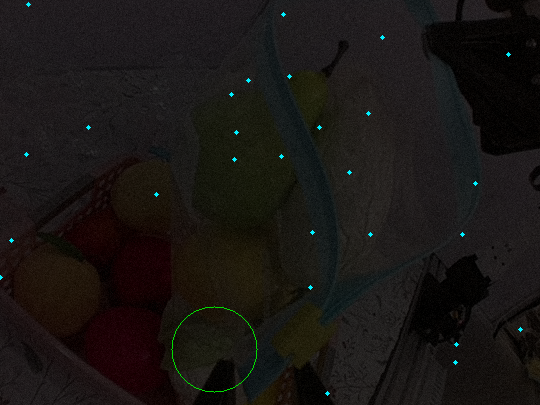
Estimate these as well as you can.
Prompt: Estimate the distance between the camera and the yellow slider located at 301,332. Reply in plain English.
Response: Looks like 8.9 centimetres.

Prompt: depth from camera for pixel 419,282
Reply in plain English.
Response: Pixel 419,282 sits about 66.8 centimetres away.

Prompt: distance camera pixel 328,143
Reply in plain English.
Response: It's about 14.7 centimetres away.

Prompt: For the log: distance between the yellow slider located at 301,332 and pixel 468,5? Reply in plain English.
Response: I get 79.4 centimetres.

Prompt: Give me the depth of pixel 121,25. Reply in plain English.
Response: Maybe 54.8 centimetres.

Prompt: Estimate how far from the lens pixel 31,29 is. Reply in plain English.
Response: It's 40.4 centimetres away.

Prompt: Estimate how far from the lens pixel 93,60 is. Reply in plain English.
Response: That's 55.9 centimetres.

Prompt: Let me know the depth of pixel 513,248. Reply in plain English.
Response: The camera is 46.8 centimetres from pixel 513,248.

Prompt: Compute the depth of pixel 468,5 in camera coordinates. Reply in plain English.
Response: It's 57.3 centimetres away.

